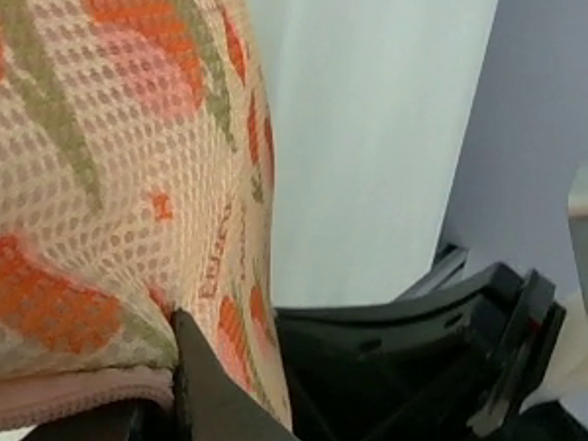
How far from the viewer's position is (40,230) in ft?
0.305

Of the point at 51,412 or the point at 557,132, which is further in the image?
the point at 557,132

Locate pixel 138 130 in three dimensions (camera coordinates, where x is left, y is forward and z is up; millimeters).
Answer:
(24, 117, 14)

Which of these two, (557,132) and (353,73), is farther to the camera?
(557,132)

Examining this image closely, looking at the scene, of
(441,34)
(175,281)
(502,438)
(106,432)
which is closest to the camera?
(106,432)

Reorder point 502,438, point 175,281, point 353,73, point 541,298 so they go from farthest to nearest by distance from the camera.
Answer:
point 353,73
point 541,298
point 502,438
point 175,281

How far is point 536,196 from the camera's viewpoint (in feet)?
2.389

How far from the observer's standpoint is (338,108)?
407 mm

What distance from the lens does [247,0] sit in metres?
0.301

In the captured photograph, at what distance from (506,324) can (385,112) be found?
23.5 centimetres

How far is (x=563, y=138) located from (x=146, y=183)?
64.2 centimetres

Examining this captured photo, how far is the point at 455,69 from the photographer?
1.863 feet

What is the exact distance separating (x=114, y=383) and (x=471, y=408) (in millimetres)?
179

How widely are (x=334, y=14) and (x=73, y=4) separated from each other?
0.276m

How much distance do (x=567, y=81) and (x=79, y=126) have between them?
65.0cm

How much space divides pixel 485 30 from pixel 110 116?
53.4cm

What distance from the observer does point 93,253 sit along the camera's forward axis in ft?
0.337

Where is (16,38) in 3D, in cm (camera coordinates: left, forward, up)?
(3.5, 9.5, 2.3)

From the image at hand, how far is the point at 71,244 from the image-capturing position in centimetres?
9.8

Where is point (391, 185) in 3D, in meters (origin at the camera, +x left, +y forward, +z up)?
(-0.061, 0.520, 0.023)

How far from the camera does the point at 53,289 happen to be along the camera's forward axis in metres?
0.092

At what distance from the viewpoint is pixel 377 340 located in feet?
0.899

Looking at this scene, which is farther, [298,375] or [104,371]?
[298,375]
